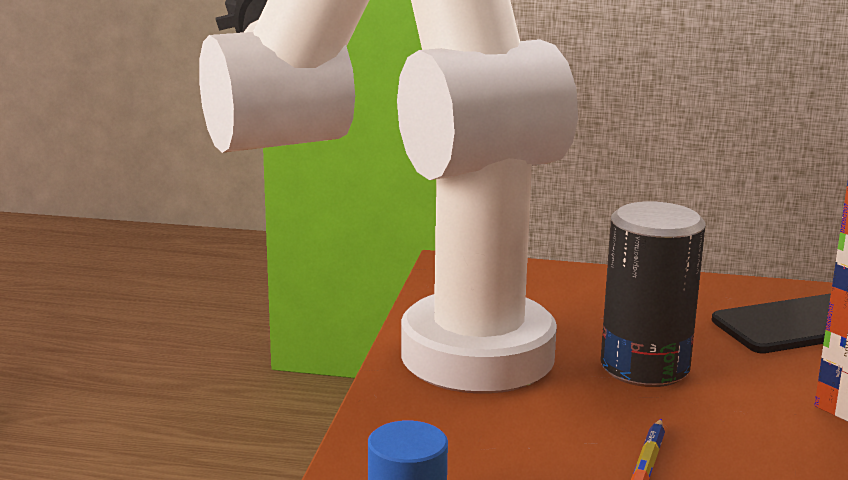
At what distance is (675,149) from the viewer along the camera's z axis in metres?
1.163

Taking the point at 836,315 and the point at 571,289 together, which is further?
the point at 571,289

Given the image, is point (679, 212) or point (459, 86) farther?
point (679, 212)

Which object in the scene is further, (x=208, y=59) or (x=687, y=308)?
(x=208, y=59)

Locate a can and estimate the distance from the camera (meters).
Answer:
[651, 293], 0.819 meters

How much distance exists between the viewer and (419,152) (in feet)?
2.670

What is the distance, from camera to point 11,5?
10.461 ft

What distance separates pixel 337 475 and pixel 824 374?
0.345 m

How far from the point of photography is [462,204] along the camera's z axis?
0.811 meters

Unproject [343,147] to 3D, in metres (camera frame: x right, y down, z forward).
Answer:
(-0.157, -0.181, 2.293)

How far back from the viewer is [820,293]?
101.4cm

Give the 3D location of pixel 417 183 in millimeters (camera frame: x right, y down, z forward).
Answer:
(-13, -110, 2290)

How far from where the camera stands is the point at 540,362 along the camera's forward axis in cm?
84.5

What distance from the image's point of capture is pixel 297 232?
7.792 ft

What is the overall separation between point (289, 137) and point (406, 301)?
0.603 feet

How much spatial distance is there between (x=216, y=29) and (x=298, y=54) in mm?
2334

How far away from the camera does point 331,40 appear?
2.851 feet

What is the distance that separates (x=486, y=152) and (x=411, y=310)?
0.524 feet
